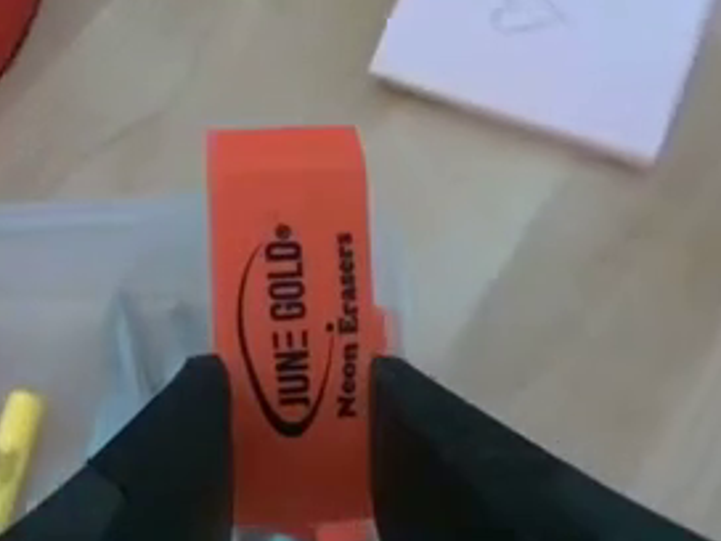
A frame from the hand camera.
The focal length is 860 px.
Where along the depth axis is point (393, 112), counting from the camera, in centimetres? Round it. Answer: approximately 24 cm
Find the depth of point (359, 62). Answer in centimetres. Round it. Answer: approximately 24 cm
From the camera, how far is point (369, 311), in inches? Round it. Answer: approximately 4 in
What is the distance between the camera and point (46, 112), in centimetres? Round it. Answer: approximately 24 cm
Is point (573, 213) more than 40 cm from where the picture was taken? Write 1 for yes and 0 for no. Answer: 0
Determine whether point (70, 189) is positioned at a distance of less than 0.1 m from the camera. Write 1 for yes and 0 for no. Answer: 0
